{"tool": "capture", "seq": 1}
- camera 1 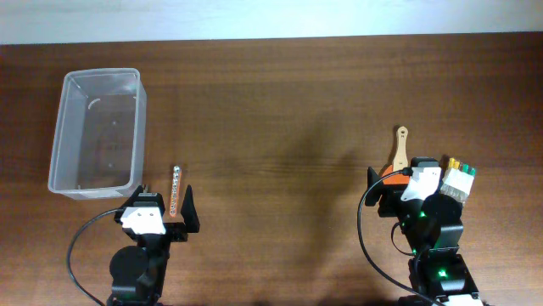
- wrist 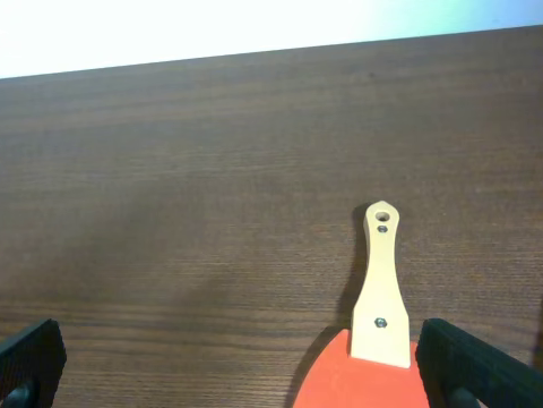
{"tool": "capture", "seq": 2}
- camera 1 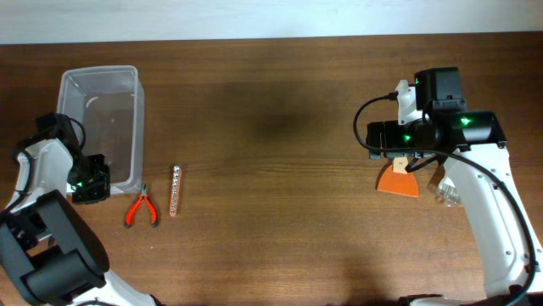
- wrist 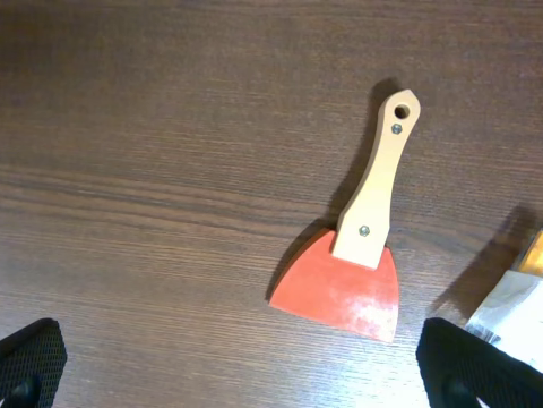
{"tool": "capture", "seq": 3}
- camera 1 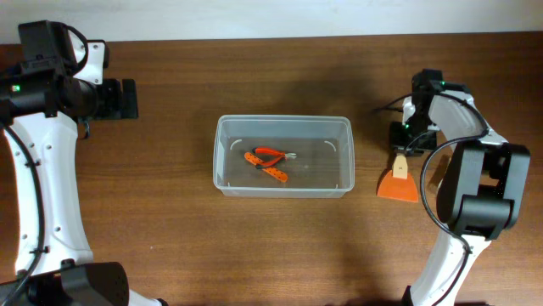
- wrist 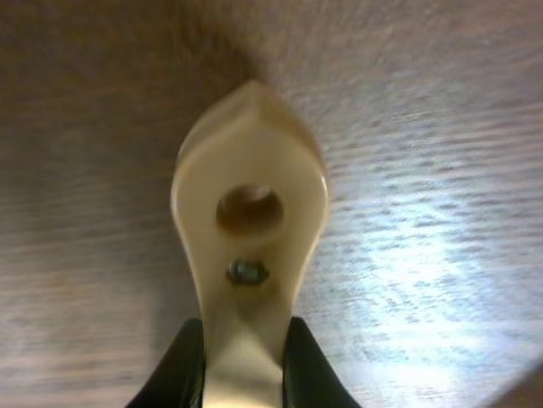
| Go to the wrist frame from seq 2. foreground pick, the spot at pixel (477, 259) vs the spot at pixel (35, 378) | The spot at pixel (35, 378) |
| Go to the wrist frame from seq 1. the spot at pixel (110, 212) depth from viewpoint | 33.8 cm |
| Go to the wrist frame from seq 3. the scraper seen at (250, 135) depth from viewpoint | 6.2 cm |
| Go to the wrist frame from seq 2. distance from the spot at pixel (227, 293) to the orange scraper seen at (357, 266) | 10.1 cm |
